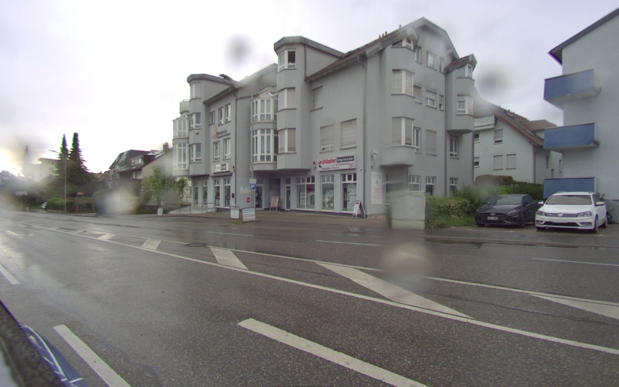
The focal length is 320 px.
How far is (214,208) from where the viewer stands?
29071mm

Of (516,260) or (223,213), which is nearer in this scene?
(516,260)

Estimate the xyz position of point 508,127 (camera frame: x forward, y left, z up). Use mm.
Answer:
(34023, -21615, 6668)

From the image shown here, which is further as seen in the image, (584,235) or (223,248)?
(223,248)

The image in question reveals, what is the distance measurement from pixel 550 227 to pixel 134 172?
56.3 m

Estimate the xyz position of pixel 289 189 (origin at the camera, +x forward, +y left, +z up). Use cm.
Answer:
(2482, 113, 23)

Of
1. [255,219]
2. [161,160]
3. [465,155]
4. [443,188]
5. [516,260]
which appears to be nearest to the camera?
[516,260]

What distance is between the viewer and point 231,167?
26.1 meters

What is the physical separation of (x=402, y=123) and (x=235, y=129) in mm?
12988

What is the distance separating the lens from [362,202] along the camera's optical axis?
62.7 feet

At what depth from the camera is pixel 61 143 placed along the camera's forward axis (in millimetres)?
76591

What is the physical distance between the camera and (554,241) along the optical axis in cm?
1147

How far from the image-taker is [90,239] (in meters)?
12.9

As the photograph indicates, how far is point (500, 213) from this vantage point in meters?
13.2

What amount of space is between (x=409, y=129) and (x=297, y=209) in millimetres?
10014

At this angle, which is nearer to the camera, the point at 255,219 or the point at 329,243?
the point at 329,243

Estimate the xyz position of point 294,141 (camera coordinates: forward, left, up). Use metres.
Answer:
(22.59, 0.71, 3.46)

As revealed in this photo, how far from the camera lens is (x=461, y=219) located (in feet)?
50.5

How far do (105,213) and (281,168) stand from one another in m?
25.3

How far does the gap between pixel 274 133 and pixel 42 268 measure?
721 inches

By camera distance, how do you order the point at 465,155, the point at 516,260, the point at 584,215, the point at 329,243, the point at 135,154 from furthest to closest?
1. the point at 135,154
2. the point at 465,155
3. the point at 516,260
4. the point at 584,215
5. the point at 329,243

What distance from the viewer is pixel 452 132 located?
24.7 meters

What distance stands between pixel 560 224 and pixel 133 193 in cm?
4519
